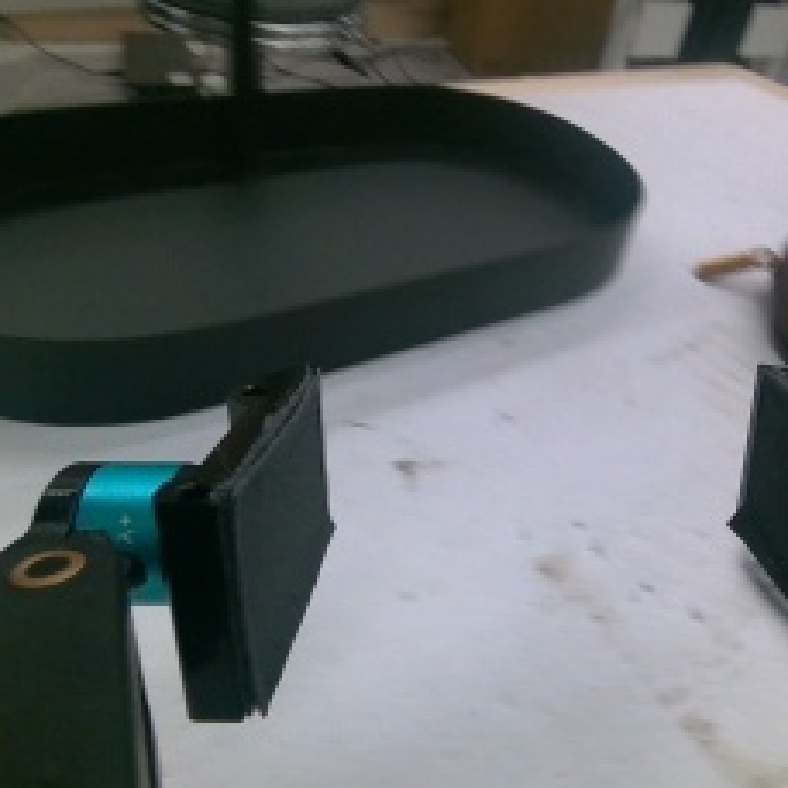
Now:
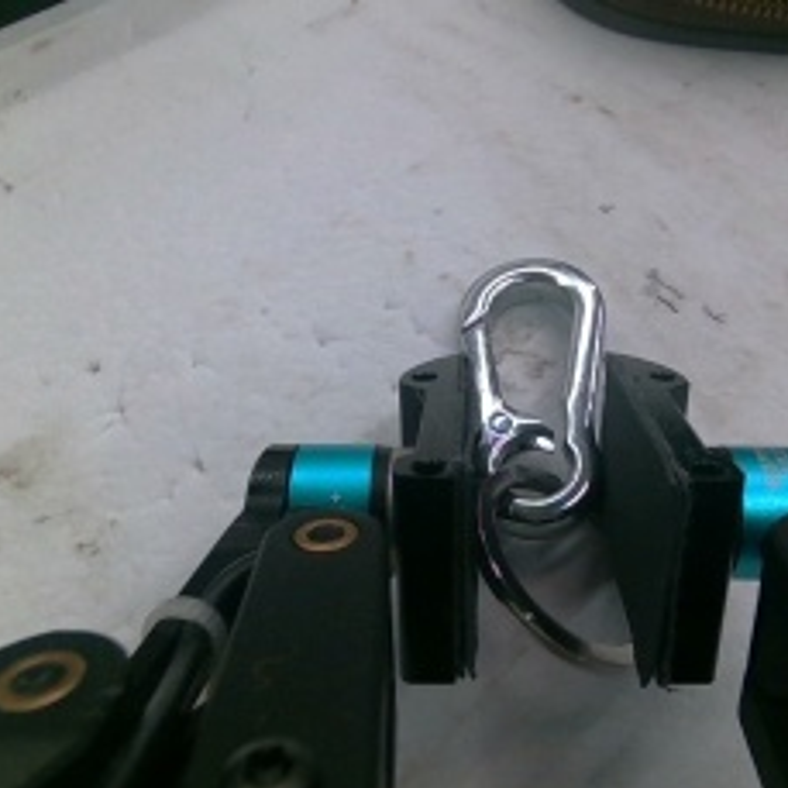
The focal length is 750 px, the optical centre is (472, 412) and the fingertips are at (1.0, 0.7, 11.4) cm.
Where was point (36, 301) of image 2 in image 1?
[539, 482]
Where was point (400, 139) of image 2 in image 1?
[720, 433]
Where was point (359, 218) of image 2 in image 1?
[707, 473]
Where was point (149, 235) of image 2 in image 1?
[593, 460]
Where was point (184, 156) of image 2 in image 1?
[600, 420]
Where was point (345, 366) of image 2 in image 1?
[714, 551]
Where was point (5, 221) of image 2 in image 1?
[512, 437]
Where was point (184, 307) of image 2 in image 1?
[620, 502]
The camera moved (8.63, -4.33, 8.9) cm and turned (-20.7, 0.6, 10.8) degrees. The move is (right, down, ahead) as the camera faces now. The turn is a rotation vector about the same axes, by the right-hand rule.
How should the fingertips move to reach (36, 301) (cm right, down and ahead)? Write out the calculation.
Same point in image 1: (539, 482)
Lens distortion: small
Corrected for the turn = (539, 482) rotated by (20.7, -0.6, -10.8) degrees = (519, 194)
Parallax in x = 519 − 36 = 483 px
Pixels from centre = 519 − 472 = 47 px
Depth = (focal length × move right − pixels from centre × move ahead) ÷ parallax = (750 × 8.63 − 47 × 8.9) ÷ 483 = (6472.5 − 418.3) ÷ 483 = 6054.2 ÷ 483 = 12.5 cm
Right of the camera = (x − centre x) × depth ÷ focal length = (36 − 472) × 12.5 ÷ 750 = -7.3 cm
Down from the camera = (y − centre y) × depth ÷ focal length = (301 − 412) × 12.5 ÷ 750 = -1.9 cm
From the fingertips = (right, down, depth) − fingertips = (-7.3, -1.9, 12.5) − (1.0, 0.7, 11.4) = (-8.3, -2.6, 1.1) cm
Would the fingertips close on that exact spot? no
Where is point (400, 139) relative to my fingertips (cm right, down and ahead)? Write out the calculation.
Same point in image 1: (720, 433)
Lens distortion: small
Corrected for the turn = (720, 433) rotated by (20.7, -0.6, -10.8) degrees = (701, 103)
Parallax in x = 701 − 400 = 301 px
Pixels from centre = 701 − 472 = 229 px
Depth = (focal length × move right − pixels from centre × move ahead) ÷ parallax = (750 × 8.63 − 229 × 8.9) ÷ 301 = (6472.5 − 2038.1) ÷ 301 = 4434.4 ÷ 301 = 14.7 cm
Right of the camera = (x − centre x) × depth ÷ focal length = (400 − 472) × 14.7 ÷ 750 = -1.4 cm
Down from the camera = (y − centre y) × depth ÷ focal length = (139 − 412) × 14.7 ÷ 750 = -5.4 cm
From the fingertips = (right, down, depth) − fingertips = (-1.4, -5.4, 14.7) − (1.0, 0.7, 11.4) = (-2.4, -6.1, 3.3) cm
Would the fingertips close on that exact spot? no
